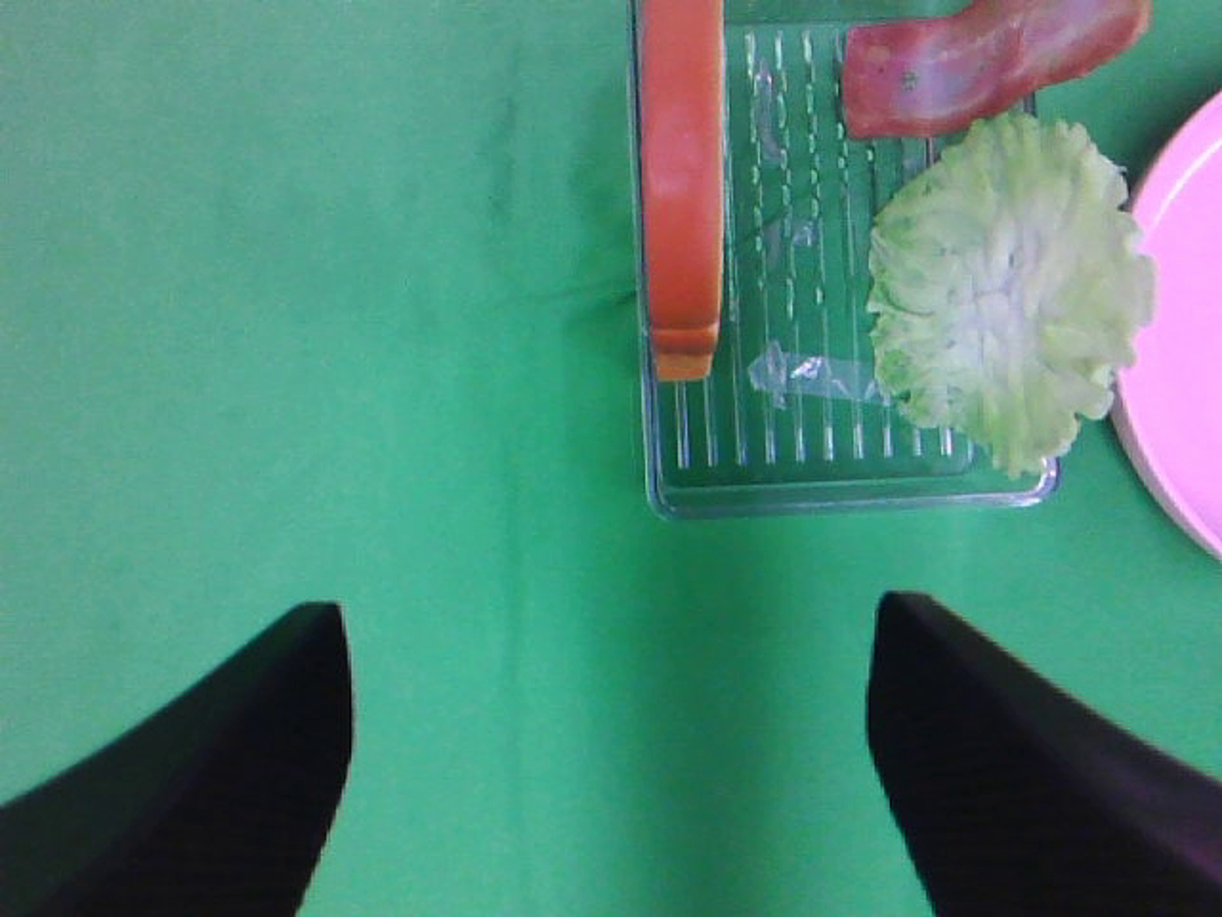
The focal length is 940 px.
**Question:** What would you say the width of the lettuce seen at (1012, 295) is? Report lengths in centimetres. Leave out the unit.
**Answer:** 10.7

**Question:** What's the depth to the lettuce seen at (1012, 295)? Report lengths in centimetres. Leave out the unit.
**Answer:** 32.2

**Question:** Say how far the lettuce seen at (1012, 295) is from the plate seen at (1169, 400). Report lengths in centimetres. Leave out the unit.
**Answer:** 8.3

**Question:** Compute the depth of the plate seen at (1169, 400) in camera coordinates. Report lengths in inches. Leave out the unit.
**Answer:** 13.8

